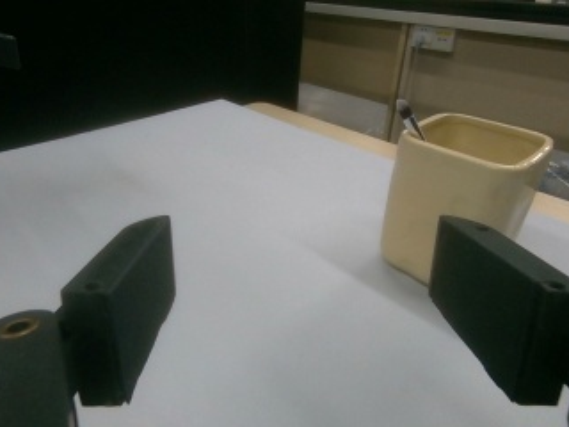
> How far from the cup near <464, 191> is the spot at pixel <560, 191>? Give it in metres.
1.865 meters.
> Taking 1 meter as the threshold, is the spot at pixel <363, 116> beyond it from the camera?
Yes.
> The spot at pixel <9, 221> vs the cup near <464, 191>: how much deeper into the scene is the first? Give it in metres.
0.106 meters.
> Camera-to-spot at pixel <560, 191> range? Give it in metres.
1.748 meters.
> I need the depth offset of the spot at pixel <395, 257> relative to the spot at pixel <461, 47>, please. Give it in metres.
-1.094 meters.
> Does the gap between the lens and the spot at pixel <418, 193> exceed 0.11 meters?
Yes.
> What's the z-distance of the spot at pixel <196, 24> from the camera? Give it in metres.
1.233 meters.
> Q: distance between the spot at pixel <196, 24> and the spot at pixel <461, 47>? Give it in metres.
0.934 meters.
